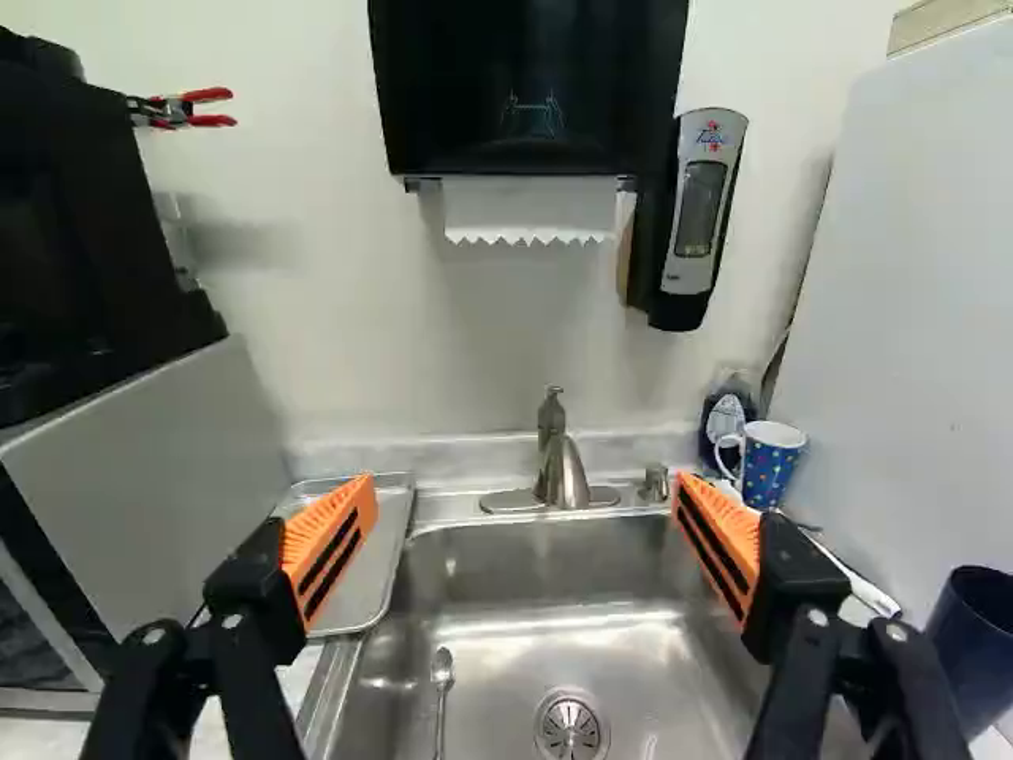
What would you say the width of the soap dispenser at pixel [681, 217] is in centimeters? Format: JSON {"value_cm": 13}
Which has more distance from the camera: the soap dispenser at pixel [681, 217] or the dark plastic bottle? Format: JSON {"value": "dark plastic bottle"}
